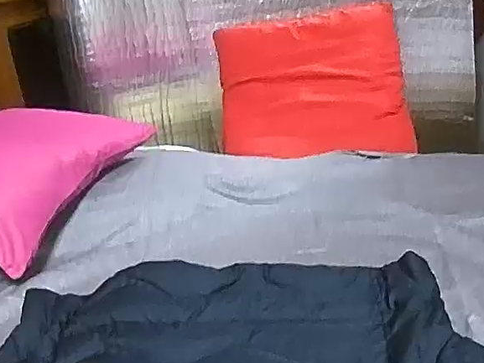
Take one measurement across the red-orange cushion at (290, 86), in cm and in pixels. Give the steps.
True size ≈ 38.6 cm
Opposite edges: (222, 92), (403, 77)
Size in the image = √((403 - 222)² + (92 - 77)²) = 182 px
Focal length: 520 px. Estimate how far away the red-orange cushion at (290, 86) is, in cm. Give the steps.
Distance from the camera = focal length · true size / size in the image = 520 · 38.6 / 182 = 110.3 cm
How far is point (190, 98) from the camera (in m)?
1.226
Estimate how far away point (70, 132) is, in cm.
82.4
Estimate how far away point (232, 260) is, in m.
0.690
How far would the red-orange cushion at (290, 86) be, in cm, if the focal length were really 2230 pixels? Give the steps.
Distance from the camera = focal length · true size / size in the image = 2230 · 38.6 / 182 = 473.0 cm
